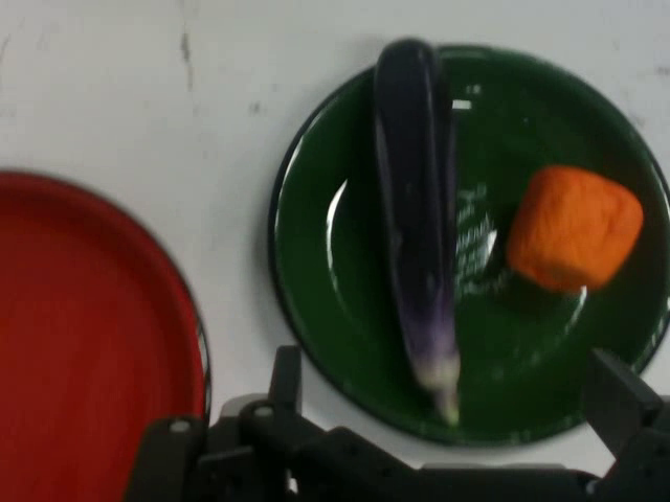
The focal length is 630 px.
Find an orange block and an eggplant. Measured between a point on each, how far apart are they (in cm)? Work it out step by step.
Orange block: pixel (573, 227), depth ≈ 31.3 cm
Eggplant: pixel (419, 229), depth ≈ 31.5 cm
Offset across the image ≈ 7.5 cm
Depth offset = 31.5 - 31.3 = 0.2 cm
Distance = √(offset across the image² + depth offset²) = √(7.5² + 0.2²) = 7.5 cm
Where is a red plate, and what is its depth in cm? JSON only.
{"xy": [84, 335], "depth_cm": 34.9}
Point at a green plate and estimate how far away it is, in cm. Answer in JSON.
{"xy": [314, 261], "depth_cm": 35.6}
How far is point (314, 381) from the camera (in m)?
0.350
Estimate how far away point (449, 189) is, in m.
0.322
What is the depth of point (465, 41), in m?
0.406
